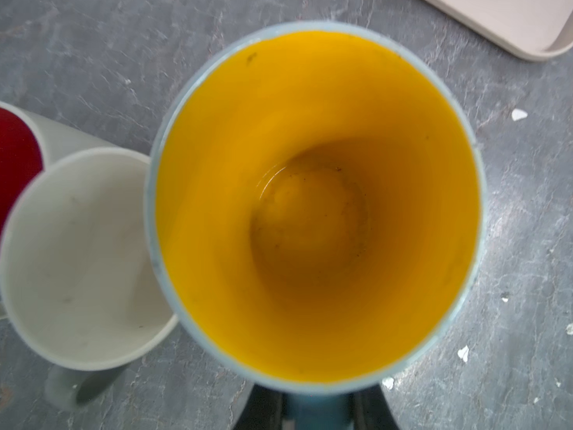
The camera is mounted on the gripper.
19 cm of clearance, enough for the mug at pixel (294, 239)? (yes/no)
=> yes
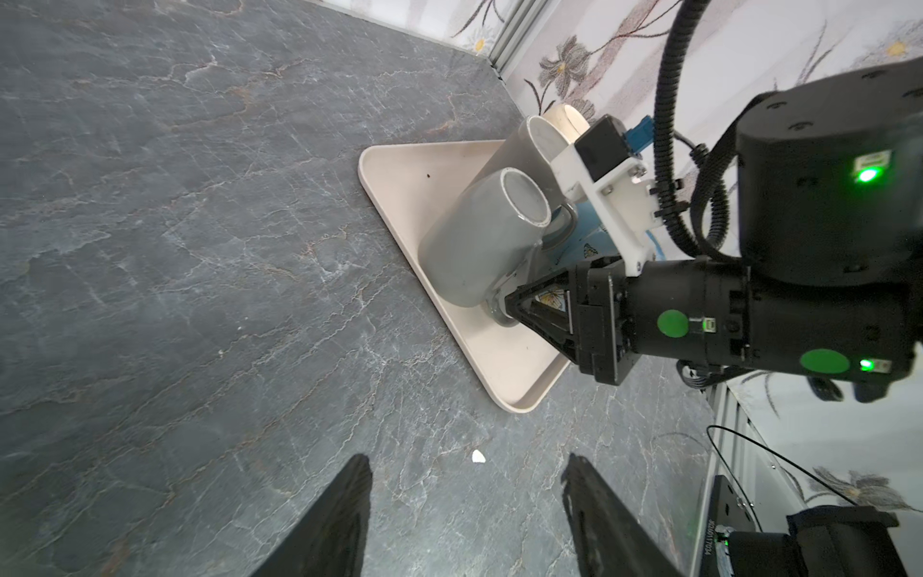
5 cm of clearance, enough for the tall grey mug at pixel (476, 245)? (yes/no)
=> no
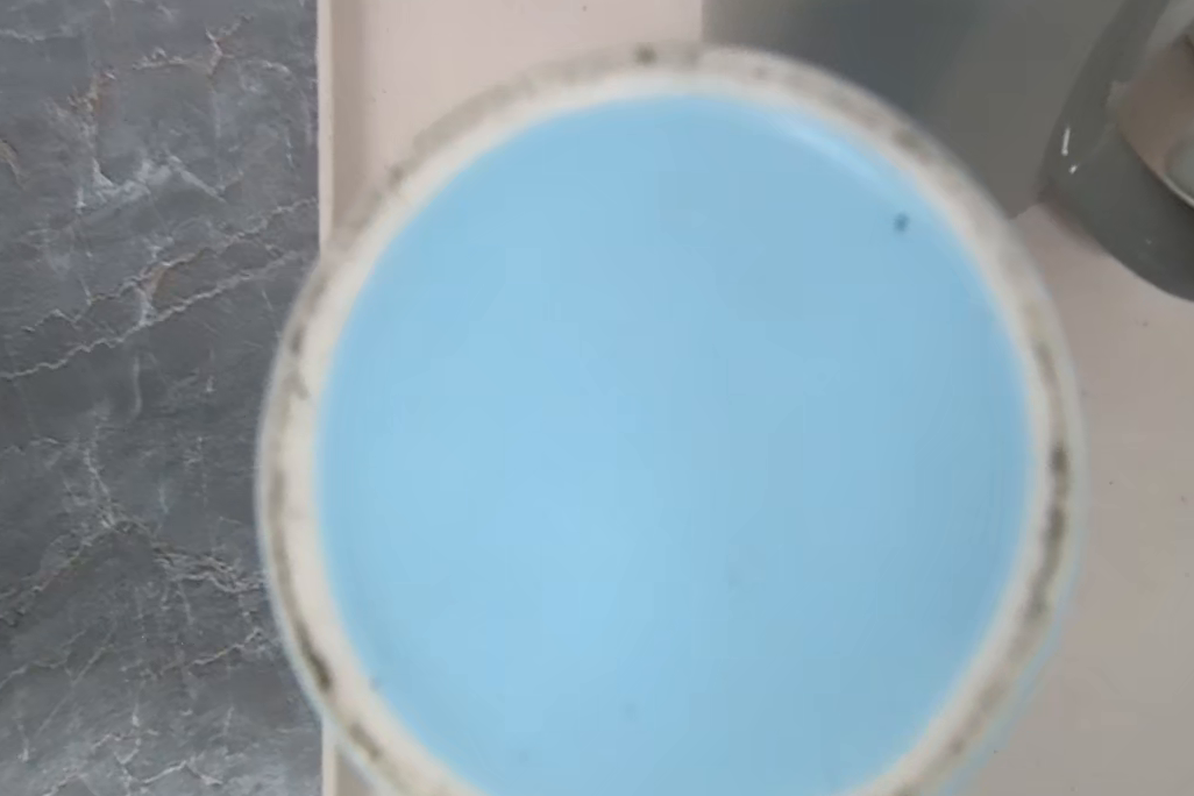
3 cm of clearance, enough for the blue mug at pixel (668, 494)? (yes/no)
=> no
